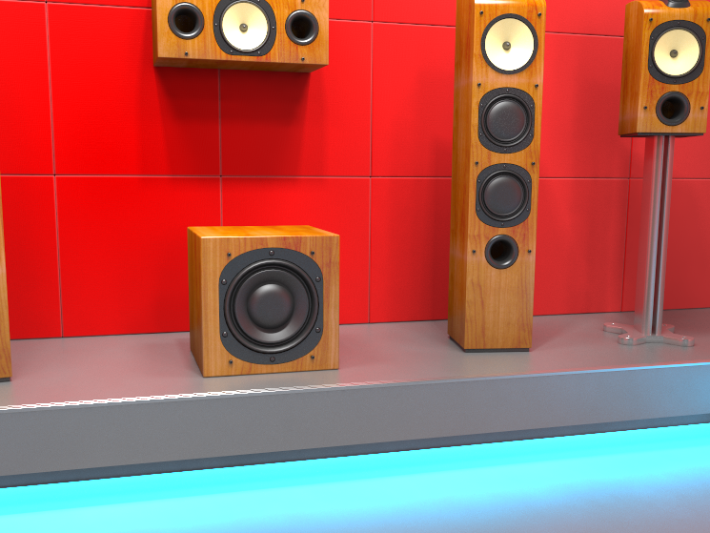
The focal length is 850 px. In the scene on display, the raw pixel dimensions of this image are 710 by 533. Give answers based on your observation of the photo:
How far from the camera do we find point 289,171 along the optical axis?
9.09 ft

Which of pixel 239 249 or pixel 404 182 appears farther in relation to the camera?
pixel 404 182

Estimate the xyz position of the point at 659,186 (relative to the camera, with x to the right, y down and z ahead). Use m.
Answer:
(0.93, -0.24, 2.59)

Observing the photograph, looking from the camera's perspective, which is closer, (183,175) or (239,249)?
(239,249)

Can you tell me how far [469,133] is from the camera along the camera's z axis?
2.40 metres

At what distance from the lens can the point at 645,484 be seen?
2.11 meters

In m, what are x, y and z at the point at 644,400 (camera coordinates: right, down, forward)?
(0.80, 0.37, 2.32)

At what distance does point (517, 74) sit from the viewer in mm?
2381

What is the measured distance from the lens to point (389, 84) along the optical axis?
9.29ft

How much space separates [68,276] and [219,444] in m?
0.92

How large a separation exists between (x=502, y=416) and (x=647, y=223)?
859 millimetres

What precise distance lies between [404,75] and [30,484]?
170 centimetres

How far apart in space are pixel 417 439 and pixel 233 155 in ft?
3.51

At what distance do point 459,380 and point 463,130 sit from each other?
0.76 metres

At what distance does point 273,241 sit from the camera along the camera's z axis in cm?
216

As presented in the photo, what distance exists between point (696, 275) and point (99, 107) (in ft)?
7.41

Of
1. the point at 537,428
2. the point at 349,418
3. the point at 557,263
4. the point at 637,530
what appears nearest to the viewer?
the point at 637,530

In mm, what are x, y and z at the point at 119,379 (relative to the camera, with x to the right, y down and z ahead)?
(-596, 285, 2132)

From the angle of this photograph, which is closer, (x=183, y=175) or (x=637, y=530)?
(x=637, y=530)

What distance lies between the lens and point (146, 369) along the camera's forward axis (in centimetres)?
223

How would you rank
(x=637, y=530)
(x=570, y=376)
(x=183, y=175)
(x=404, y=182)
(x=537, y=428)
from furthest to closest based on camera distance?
(x=404, y=182), (x=183, y=175), (x=537, y=428), (x=570, y=376), (x=637, y=530)

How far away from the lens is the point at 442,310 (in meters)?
2.98

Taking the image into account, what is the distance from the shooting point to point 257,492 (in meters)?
2.04
